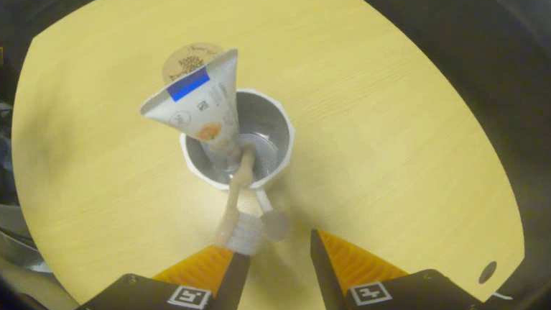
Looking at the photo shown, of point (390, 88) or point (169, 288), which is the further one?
point (390, 88)

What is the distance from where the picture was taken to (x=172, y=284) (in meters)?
0.08

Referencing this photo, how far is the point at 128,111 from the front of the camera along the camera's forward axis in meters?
0.28

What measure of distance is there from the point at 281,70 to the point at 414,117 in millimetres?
213

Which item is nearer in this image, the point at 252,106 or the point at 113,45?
the point at 252,106

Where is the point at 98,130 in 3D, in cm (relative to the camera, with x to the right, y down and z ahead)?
(-26.4, -3.1, 26.6)

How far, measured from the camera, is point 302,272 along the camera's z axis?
23.1 cm

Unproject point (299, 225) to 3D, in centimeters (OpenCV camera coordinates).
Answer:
(2.6, 9.1, 24.8)

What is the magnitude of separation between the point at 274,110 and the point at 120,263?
11.52 inches

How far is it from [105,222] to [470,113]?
0.61 m

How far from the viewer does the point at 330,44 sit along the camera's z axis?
0.32m

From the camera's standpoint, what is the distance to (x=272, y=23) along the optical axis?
325 mm

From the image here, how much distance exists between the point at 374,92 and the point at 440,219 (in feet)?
0.76

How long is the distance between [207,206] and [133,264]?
142 millimetres

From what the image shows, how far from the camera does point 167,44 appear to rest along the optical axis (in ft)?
1.01

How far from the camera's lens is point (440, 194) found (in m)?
0.26

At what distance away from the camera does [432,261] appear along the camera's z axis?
9.06 inches

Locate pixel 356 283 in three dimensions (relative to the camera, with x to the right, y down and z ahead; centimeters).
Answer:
(3.6, 6.7, 8.5)

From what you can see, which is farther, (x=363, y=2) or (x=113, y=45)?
(x=363, y=2)

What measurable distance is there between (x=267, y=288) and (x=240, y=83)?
295 mm

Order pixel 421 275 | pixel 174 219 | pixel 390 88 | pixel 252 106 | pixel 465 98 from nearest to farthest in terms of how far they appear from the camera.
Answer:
pixel 421 275 < pixel 252 106 < pixel 174 219 < pixel 390 88 < pixel 465 98

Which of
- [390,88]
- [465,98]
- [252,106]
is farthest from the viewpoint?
[465,98]

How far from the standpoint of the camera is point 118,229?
0.762 ft
